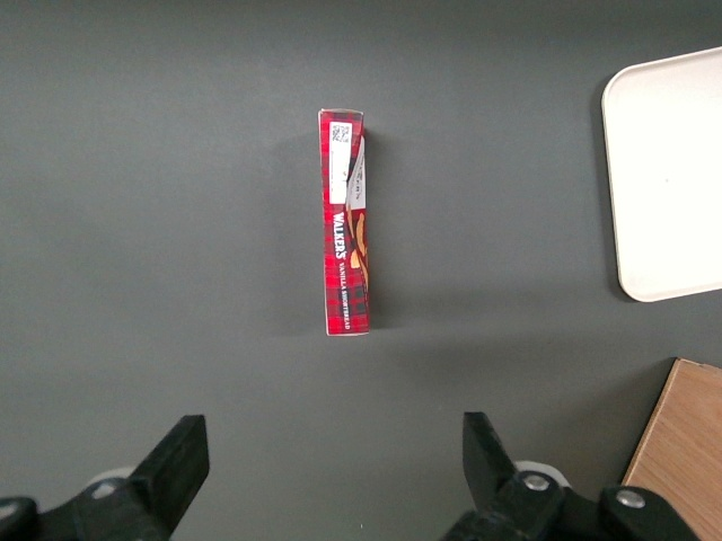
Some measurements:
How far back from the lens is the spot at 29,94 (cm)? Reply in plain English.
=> 48.7 cm, roughly.
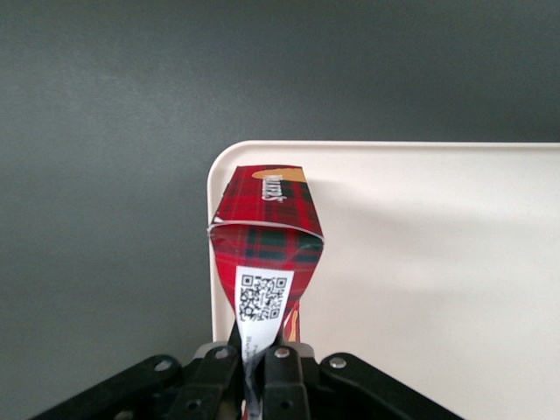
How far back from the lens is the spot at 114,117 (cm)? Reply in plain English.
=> 25.8 cm, roughly.
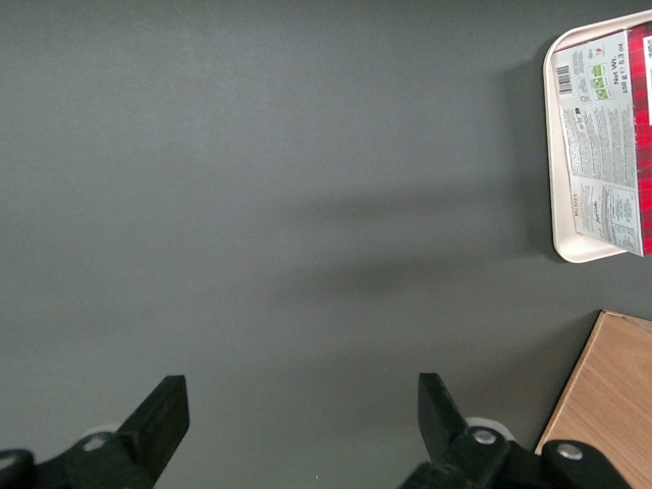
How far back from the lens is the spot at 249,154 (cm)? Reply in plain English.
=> 43.0 cm, roughly.
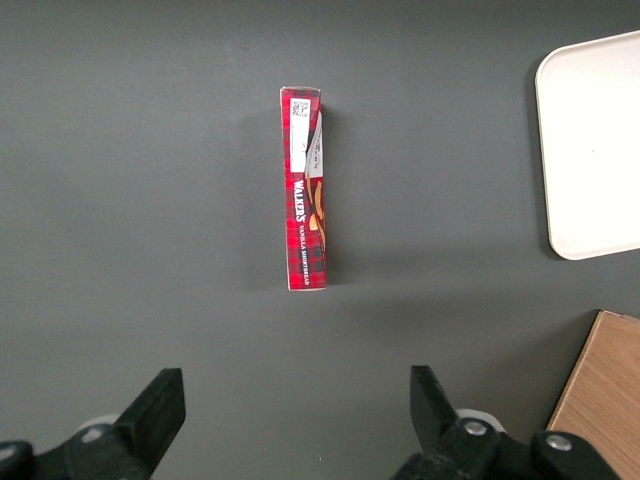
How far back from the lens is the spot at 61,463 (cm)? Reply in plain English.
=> 9.8 cm, roughly.
